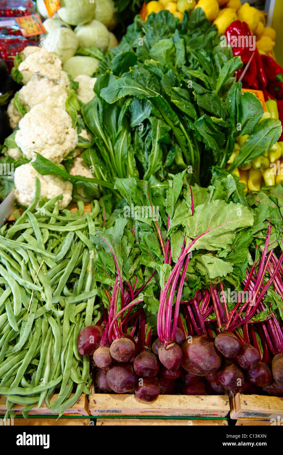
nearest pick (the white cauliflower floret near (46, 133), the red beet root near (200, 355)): The red beet root.
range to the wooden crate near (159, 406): 0.619 meters.
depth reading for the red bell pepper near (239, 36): 0.990 meters.
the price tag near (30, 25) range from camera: 1.045 meters.
